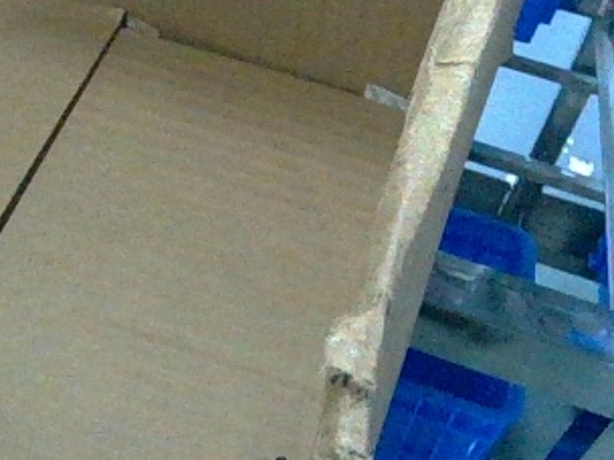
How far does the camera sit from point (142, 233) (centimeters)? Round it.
30 centimeters

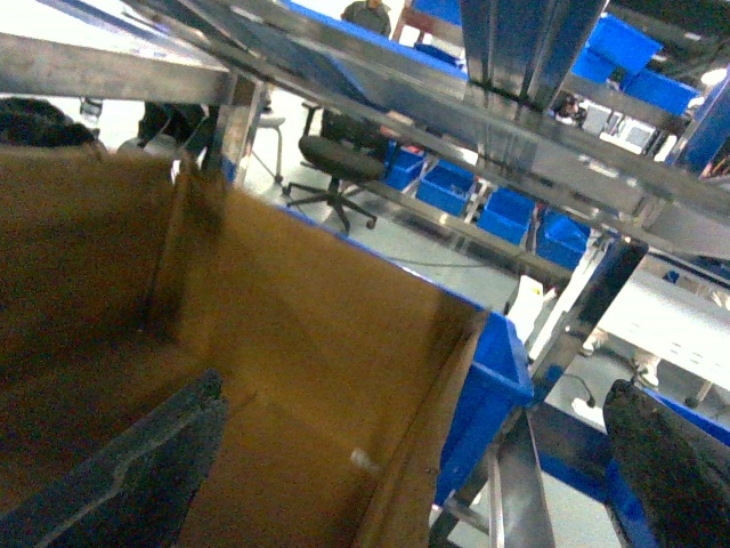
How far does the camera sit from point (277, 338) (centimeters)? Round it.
45 centimeters

